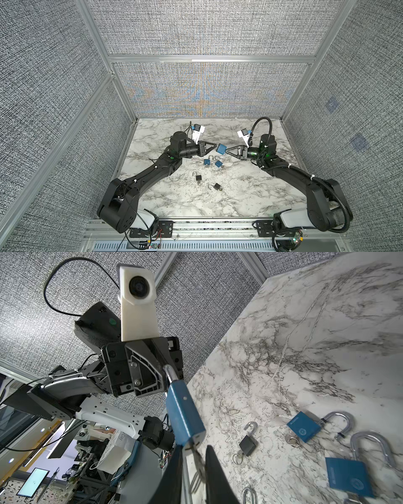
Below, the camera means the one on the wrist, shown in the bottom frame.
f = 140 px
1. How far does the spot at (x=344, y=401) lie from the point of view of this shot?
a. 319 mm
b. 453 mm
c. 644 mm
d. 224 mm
d
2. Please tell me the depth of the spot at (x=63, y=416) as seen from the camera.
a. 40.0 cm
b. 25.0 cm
a
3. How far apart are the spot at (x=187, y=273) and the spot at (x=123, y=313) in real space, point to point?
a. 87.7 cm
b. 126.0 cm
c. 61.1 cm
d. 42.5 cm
c
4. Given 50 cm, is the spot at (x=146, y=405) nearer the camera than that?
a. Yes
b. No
b
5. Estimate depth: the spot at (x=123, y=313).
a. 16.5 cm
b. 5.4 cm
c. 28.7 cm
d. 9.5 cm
a
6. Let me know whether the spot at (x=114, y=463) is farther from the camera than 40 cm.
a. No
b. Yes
b
